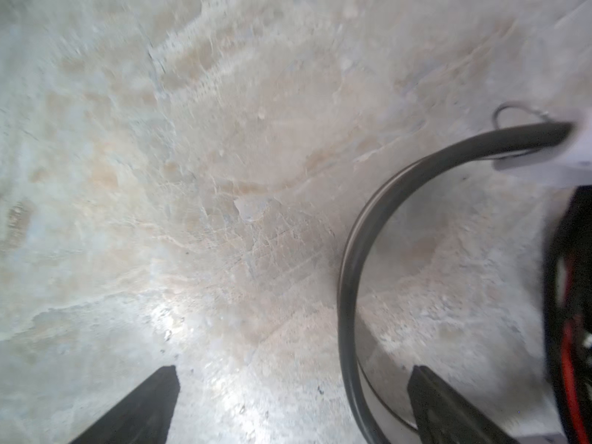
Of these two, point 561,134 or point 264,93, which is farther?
point 264,93

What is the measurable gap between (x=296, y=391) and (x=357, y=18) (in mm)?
191

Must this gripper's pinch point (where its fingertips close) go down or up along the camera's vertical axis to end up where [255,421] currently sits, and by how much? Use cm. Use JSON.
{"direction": "down", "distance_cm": 4.8}

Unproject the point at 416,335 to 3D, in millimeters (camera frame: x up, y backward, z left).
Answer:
(-60, -137, -68)

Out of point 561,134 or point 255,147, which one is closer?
point 561,134

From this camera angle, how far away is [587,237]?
0.128 metres

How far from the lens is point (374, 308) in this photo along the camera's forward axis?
13.6 centimetres

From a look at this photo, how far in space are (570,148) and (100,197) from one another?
19.8 cm

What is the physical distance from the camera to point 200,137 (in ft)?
0.437

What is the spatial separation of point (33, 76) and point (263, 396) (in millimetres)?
199

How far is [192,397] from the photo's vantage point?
0.431 feet

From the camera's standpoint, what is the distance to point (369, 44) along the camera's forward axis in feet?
0.451

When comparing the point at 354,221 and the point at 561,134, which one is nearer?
the point at 561,134

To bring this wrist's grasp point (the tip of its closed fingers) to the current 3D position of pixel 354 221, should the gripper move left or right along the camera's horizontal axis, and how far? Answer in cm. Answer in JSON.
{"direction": "right", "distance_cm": 3.3}

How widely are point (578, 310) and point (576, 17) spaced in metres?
0.146

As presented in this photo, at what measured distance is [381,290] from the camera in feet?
0.447

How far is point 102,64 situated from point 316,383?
195 millimetres

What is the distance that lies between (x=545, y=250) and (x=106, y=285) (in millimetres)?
243

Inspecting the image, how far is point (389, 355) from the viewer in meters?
0.136

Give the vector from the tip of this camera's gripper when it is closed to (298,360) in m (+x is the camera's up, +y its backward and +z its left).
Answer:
(-0.016, -0.043, -0.003)

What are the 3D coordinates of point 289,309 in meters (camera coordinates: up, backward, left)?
(-0.046, -0.134, 0.004)

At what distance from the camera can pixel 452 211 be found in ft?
0.453

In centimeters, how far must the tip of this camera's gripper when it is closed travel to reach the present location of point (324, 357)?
4.9

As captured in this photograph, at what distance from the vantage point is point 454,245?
0.138m

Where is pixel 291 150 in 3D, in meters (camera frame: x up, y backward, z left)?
(0.035, -0.135, 0.002)
